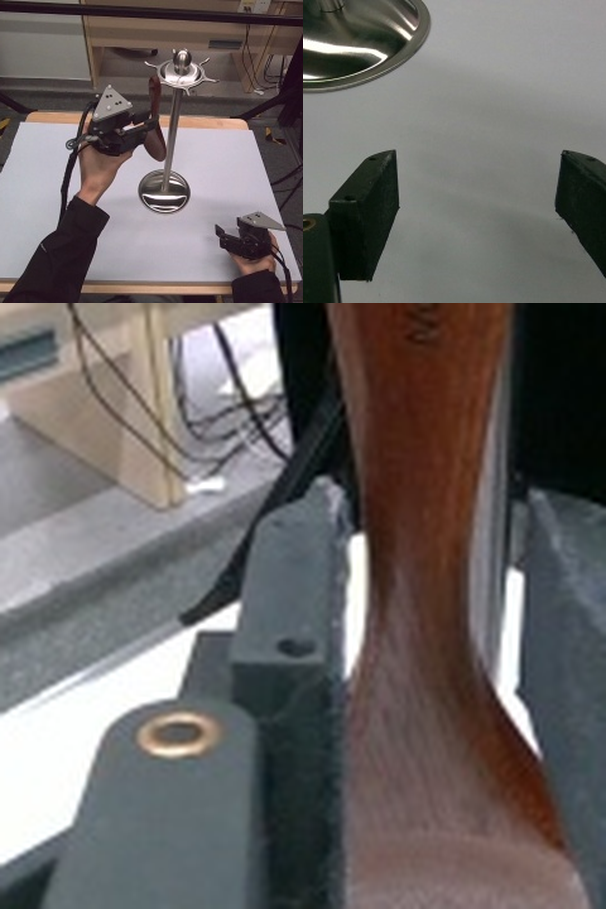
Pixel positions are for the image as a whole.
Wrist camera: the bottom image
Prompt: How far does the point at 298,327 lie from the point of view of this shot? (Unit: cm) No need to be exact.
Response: about 164 centimeters

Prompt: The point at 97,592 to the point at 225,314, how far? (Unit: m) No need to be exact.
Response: about 0.52 meters

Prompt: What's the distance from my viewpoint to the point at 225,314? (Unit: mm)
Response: about 1685 millimeters

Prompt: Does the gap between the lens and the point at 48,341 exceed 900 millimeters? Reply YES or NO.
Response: YES

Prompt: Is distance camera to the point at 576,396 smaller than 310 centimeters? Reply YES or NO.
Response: YES

